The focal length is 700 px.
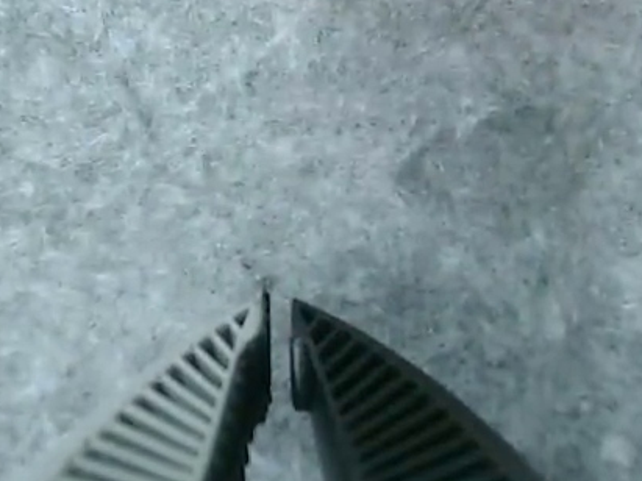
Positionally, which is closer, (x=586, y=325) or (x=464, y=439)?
(x=464, y=439)

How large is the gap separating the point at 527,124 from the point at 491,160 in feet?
0.038

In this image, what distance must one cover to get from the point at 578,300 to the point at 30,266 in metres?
0.116

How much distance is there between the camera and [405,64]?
157mm

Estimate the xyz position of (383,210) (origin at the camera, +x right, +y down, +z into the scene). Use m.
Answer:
(0.013, -0.007, 0.151)

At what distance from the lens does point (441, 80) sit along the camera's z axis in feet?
0.510

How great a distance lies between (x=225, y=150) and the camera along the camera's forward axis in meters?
0.156

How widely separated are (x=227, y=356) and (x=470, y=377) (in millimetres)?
57

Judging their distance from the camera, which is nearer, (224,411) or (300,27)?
(224,411)

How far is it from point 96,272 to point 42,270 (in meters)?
0.011

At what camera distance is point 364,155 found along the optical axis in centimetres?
15.4

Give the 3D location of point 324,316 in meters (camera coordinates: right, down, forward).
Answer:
(0.001, 0.013, 0.121)

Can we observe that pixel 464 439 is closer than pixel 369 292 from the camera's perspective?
Yes

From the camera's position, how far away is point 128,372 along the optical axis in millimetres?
148

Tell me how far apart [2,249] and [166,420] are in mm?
79

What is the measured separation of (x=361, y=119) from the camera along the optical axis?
0.155 m

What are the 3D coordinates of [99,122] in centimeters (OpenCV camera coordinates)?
(-5.0, -2.6, 16.0)

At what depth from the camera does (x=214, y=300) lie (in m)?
0.150

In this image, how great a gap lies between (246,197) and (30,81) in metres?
0.057

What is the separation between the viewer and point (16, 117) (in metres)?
0.161

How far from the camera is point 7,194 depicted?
15.8 cm
